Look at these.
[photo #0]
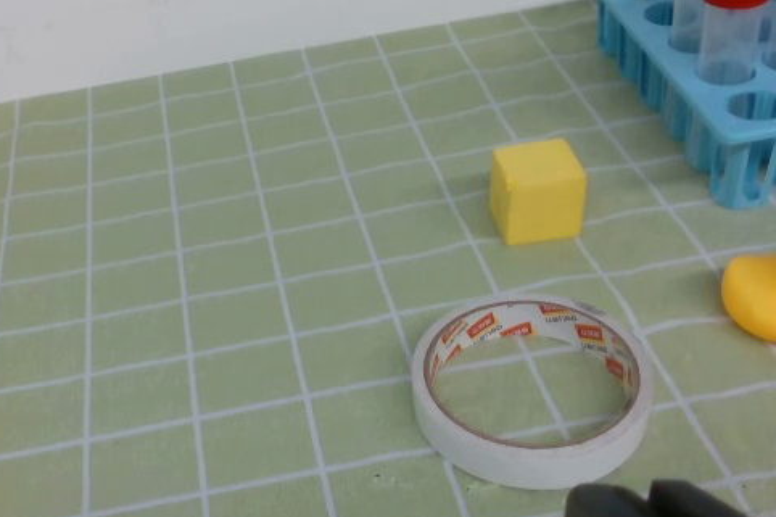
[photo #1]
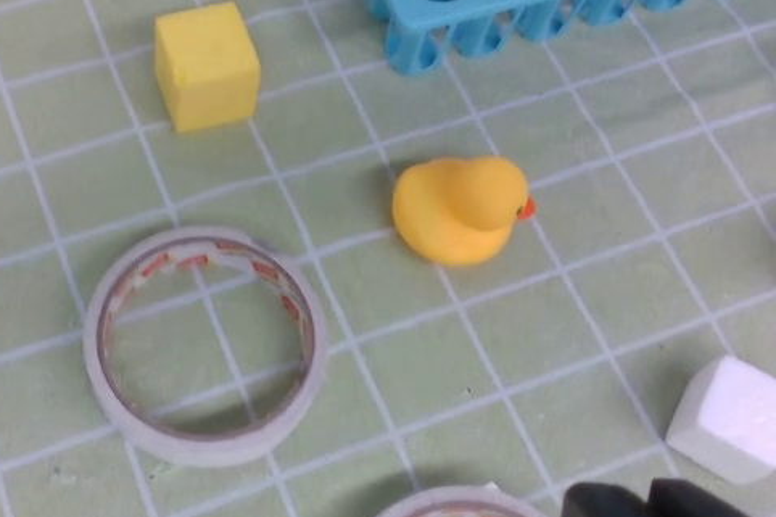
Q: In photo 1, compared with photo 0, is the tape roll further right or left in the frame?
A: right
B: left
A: B
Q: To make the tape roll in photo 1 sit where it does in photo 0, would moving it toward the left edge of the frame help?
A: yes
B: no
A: B
